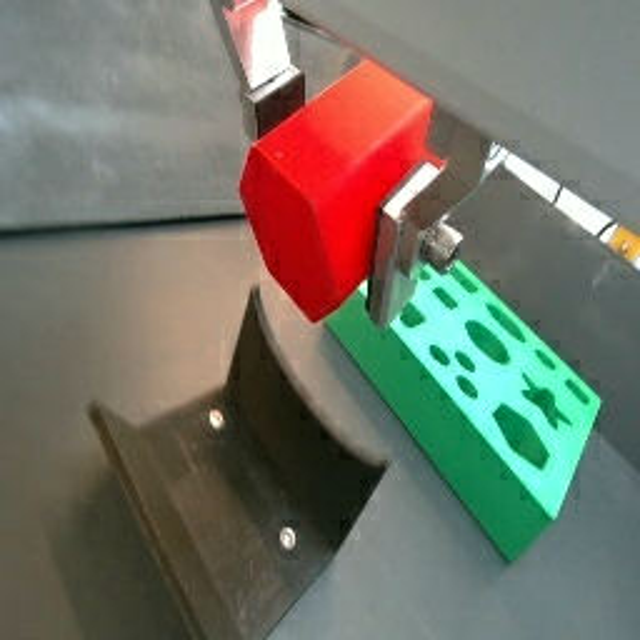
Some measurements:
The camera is 21.5 centimeters above the table.
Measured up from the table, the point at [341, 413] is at 0.0 centimeters.
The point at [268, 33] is 19.3 centimeters above the table.
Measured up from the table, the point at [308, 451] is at 3.8 centimeters.
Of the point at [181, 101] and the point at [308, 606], the point at [308, 606] is lower.
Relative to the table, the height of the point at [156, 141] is 4.8 centimeters.
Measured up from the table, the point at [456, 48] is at 21.5 centimeters.
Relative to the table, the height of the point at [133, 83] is 7.7 centimeters.
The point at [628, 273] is 13.6 centimeters above the table.
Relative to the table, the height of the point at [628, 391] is 5.3 centimeters.
